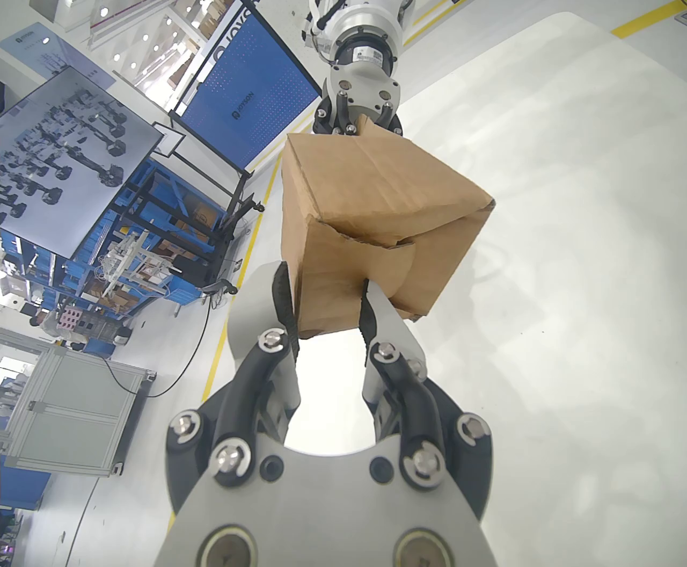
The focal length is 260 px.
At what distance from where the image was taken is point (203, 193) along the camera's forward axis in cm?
298.6

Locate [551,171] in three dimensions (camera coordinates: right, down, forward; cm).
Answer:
(25.5, -13.4, 27.8)

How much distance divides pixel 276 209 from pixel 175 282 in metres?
1.345

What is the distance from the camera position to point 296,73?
2.511 meters

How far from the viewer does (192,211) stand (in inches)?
111.28

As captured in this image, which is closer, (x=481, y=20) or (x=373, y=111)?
(x=373, y=111)

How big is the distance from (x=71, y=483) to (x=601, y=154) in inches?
213.65

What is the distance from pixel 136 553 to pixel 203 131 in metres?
4.065

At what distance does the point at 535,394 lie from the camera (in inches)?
7.97

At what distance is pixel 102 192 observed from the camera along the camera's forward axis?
1.761m

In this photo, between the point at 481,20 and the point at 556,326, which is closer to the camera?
the point at 556,326

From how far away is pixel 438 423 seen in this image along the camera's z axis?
66 millimetres

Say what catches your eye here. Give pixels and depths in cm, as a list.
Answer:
- small printed label [364,52]: 23.7 cm
- carton [371,215]: 9.9 cm
- blue display panel [242,96]: 273.0 cm

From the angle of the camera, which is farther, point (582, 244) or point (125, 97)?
point (125, 97)

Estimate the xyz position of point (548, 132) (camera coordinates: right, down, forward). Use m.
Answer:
(0.274, -0.195, 0.299)

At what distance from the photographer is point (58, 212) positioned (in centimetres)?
156.4

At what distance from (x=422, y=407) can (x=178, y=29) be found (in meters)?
5.532

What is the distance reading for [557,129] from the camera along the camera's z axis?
0.293 m
